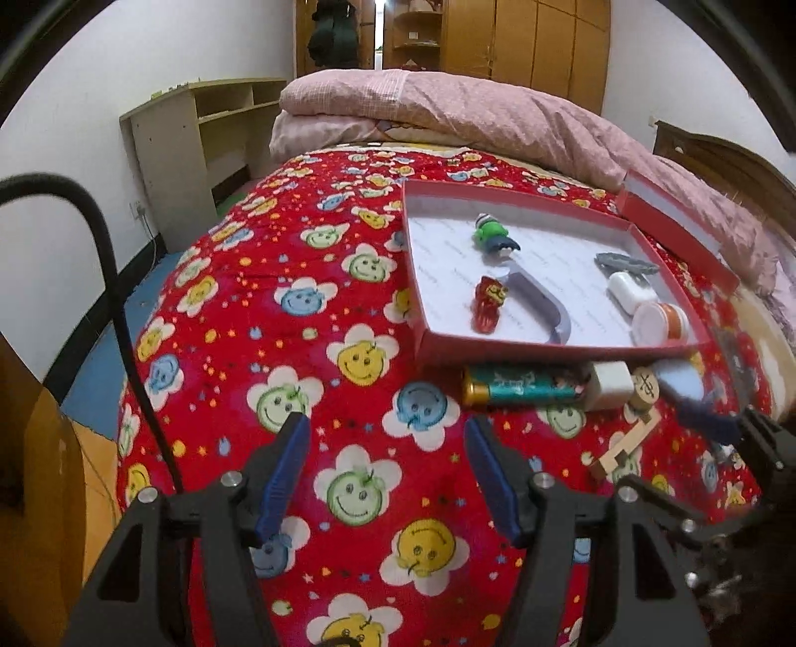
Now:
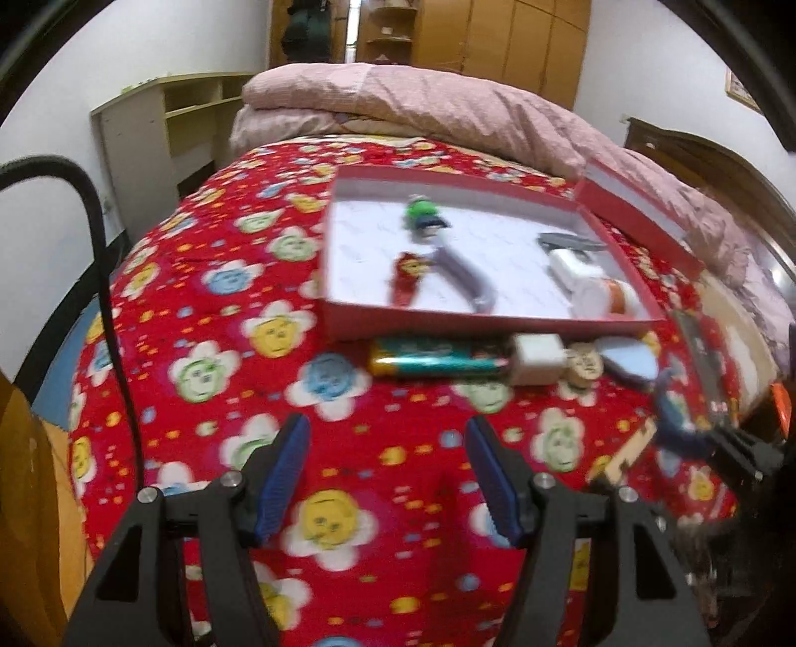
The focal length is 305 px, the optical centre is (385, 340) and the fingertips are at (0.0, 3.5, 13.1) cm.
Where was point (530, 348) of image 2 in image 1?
[605, 377]
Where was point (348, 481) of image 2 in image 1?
[444, 510]
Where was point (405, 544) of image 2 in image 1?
[493, 566]
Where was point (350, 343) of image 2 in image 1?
[436, 371]
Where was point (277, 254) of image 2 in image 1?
[352, 274]
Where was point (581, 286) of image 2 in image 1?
[640, 311]
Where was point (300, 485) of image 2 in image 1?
[396, 517]
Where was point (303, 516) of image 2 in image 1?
[401, 546]
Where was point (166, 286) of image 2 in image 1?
[230, 304]
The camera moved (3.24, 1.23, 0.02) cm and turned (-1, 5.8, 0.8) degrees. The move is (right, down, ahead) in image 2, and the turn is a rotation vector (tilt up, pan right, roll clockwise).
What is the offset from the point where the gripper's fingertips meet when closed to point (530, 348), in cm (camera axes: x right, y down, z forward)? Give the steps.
Match in image 1: (605, 377)
Lens distortion: too large to triangulate
Depth: about 15.3 cm
Right of the camera: about 7.9 cm
Down from the camera: about 0.4 cm
Offset = (right, down, depth) - fingertips = (7.9, 0.4, 15.3) - (0.0, 3.5, 13.1) = (7.9, -3.1, 2.2) cm
Between the fingers? no
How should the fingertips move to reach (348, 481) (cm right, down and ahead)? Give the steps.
Match in image 1: (444, 510)
Lens distortion: too large to triangulate
Depth: about 12.8 cm
Right of the camera: about -1.7 cm
Down from the camera: about 6.4 cm
Offset = (right, down, depth) - fingertips = (-1.7, 6.4, 12.8) - (0.0, 3.5, 13.1) = (-1.7, 2.9, -0.3) cm
Between the fingers? no
